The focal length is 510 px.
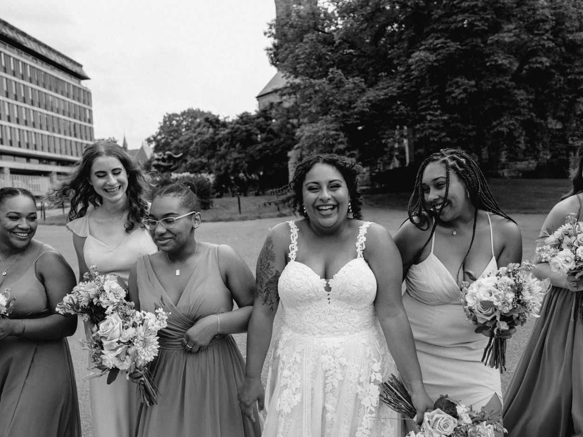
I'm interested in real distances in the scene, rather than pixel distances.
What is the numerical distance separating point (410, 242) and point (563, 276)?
3.59 feet

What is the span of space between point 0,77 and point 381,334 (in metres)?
67.9

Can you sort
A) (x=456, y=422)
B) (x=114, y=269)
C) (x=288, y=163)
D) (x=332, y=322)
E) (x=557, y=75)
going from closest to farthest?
(x=456, y=422), (x=332, y=322), (x=114, y=269), (x=557, y=75), (x=288, y=163)

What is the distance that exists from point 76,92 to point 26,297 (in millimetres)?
83123

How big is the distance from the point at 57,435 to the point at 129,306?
1.20 m

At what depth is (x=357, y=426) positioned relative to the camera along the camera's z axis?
2934 millimetres

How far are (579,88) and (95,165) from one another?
866 inches

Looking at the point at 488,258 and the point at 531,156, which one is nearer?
the point at 488,258

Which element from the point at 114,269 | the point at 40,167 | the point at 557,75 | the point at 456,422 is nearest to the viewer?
the point at 456,422

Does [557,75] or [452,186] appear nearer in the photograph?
[452,186]

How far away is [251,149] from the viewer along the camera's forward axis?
3720 centimetres

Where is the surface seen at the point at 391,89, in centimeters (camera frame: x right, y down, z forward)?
(421, -547, 2135)

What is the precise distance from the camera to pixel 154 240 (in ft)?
10.7

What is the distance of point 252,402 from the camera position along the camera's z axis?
10.1 ft

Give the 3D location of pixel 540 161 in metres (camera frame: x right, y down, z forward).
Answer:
(15.28, -3.49, 30.97)

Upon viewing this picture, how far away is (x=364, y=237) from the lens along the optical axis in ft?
9.95

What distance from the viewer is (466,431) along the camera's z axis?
8.40 feet

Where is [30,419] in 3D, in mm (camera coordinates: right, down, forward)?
(-1657, 1278, 3212)

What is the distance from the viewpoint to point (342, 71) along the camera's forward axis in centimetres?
2384

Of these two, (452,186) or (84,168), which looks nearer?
(452,186)

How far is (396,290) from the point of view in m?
2.98

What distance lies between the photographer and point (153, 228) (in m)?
3.23

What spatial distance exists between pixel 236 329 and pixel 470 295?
55.7 inches
